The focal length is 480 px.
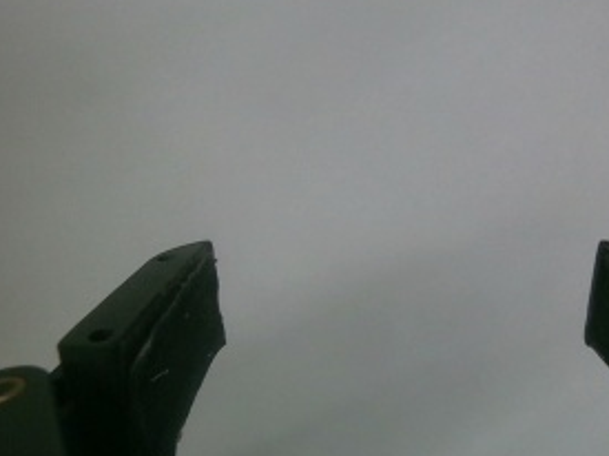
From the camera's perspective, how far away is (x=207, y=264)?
96 millimetres

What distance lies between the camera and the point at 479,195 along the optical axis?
0.24 meters

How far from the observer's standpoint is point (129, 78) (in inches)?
8.63

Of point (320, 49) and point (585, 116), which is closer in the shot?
point (320, 49)

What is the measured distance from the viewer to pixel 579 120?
0.26 metres

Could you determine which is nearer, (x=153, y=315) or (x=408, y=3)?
(x=153, y=315)

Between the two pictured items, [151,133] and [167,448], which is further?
[151,133]

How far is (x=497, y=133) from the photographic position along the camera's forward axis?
0.25 meters

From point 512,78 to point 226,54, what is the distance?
0.488ft

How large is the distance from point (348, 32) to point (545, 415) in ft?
0.75

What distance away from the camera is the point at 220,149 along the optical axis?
0.23m

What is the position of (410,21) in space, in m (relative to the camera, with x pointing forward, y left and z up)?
(0.241, -0.054, 0.105)

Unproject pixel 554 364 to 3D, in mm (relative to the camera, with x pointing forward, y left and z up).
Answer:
(251, -138, -75)

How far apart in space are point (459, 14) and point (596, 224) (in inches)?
5.47

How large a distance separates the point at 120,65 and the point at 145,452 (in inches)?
7.43

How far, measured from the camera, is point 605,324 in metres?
0.09

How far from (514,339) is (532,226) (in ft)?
0.20

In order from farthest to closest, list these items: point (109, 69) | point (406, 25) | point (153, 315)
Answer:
point (406, 25), point (109, 69), point (153, 315)

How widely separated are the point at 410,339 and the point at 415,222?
0.06 m

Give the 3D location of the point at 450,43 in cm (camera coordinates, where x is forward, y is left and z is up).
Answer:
(24.4, -7.6, 9.6)

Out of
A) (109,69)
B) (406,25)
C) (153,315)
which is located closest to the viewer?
(153,315)

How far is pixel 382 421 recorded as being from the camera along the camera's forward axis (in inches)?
9.25

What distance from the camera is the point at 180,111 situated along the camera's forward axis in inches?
8.76
